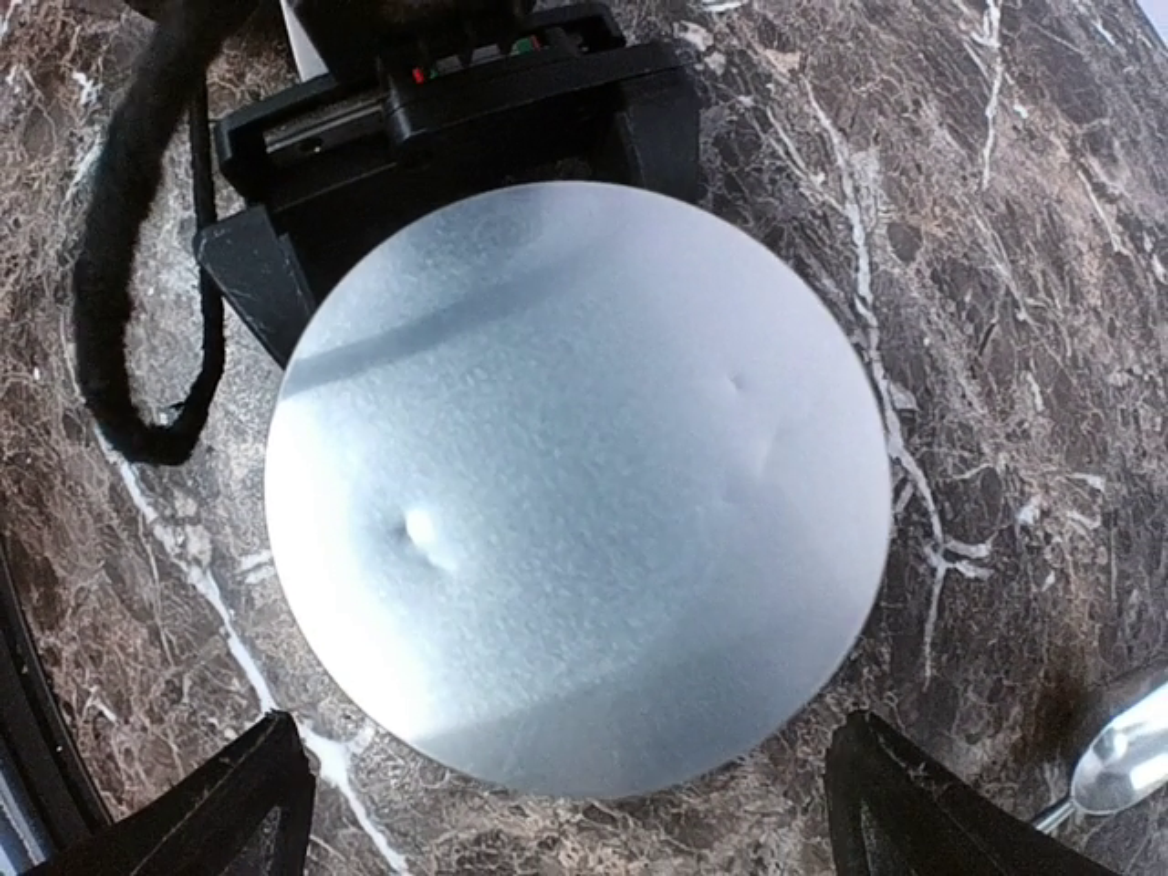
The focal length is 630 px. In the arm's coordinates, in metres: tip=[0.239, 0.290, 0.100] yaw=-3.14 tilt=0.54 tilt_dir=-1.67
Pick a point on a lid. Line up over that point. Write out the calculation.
Lid: at (573, 484)
Going straight down, the gripper lands at: (553, 637)
Offset right in the image: about 0.000 m
Offset up in the image: about 0.044 m
Image right, in the arm's axes = (cos(yaw), sin(yaw)) = (cos(-3.14), sin(-3.14)) = (-1.000, -0.002)
Image up, in the arm's axes = (-sin(yaw), cos(yaw)) = (0.002, -1.000)
Move = offset right * image right + offset up * image up = 0.000 * (-1.000, -0.002) + 0.044 * (0.002, -1.000) = (0.000, -0.044) m
Target = tip + move = (0.239, 0.290) + (0.000, -0.044) = (0.239, 0.246) m
Distance to move = sqrt(0.000^2 + (-0.044)^2) = 0.044 m
Lined up already (within 0.02 m)? 0.044 >= 0.02, so no
